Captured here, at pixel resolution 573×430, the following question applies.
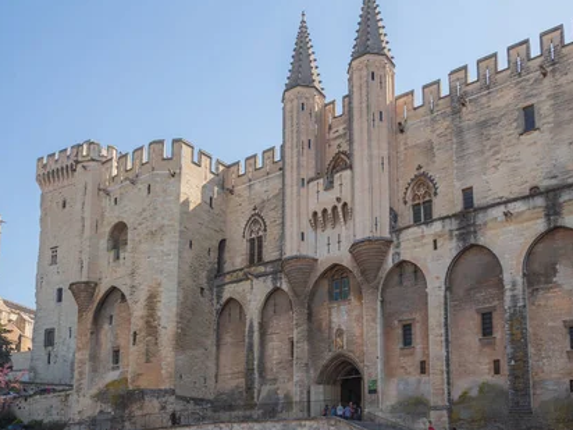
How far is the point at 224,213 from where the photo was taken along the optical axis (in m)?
38.5

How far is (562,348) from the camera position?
24.4m

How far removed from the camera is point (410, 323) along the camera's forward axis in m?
28.9

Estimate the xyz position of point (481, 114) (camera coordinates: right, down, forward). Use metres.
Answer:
(7.31, -3.74, 29.36)

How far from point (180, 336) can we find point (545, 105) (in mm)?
17869

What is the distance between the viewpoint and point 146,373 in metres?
33.9

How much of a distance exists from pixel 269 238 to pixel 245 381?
6628 millimetres

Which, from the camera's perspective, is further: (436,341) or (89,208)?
(89,208)

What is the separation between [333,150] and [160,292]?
991 cm

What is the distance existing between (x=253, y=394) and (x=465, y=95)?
599 inches

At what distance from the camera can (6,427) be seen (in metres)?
39.2

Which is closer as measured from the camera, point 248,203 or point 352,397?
point 352,397

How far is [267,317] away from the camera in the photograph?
34276mm

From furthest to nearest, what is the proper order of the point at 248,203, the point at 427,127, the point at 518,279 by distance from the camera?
the point at 248,203, the point at 427,127, the point at 518,279

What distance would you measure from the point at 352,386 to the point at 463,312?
6.67m

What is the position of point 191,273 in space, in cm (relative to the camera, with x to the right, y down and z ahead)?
(-439, 269, 3584)

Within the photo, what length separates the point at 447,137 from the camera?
30.2 metres

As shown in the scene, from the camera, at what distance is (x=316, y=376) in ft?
103

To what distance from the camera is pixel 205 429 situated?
2853cm

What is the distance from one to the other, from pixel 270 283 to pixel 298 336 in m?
3.05

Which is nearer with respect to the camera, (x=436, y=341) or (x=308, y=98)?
(x=436, y=341)

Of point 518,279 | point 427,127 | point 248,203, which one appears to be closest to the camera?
point 518,279

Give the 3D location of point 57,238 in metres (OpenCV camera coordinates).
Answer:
(-12.99, 1.34, 44.14)
